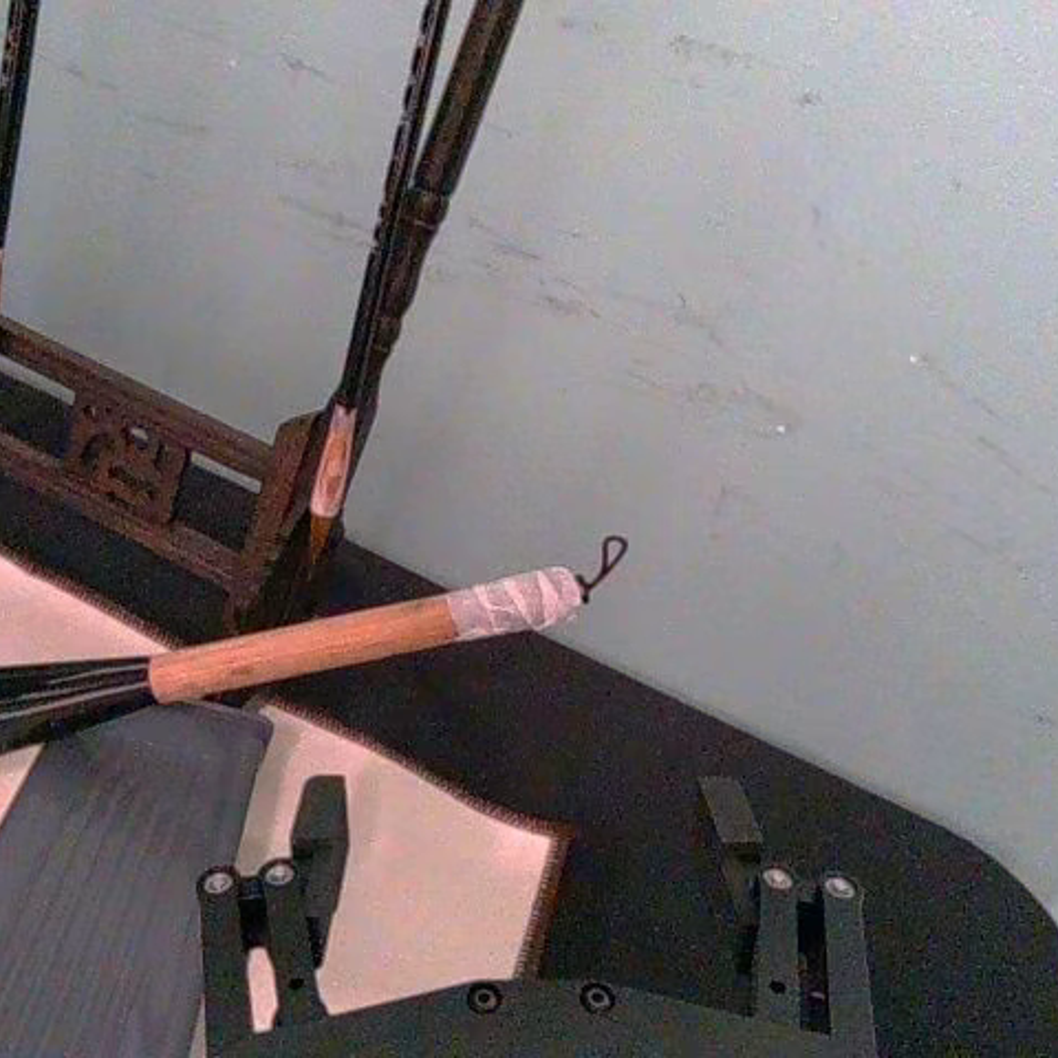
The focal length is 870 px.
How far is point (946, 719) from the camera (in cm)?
44.3
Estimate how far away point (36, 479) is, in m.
0.326
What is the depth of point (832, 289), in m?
0.387
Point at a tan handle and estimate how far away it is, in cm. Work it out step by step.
Location: (527, 600)
Edges: (150, 682), (579, 591)
Apparent span = √((579 − 150)² + (682 − 591)²) = 439 px
Real span ≈ 11.4 cm
Distance from the camera = focal length × real span / apparent span = 870 × 11.4 / 439 = 22.6 cm
